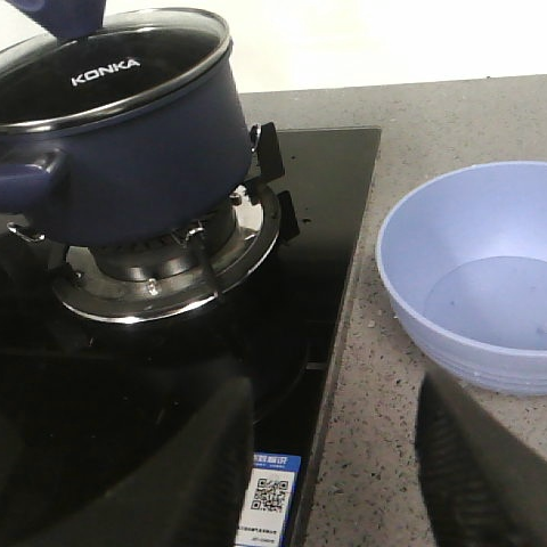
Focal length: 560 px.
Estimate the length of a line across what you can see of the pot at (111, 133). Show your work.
Physical size ≈ 12.7 cm
Edge pixels: (83, 38), (124, 242)
Size in the image = √((124 − 83)² + (242 − 38)²) = 208 px
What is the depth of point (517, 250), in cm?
36.2
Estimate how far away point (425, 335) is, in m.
0.26
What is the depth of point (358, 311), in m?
0.37
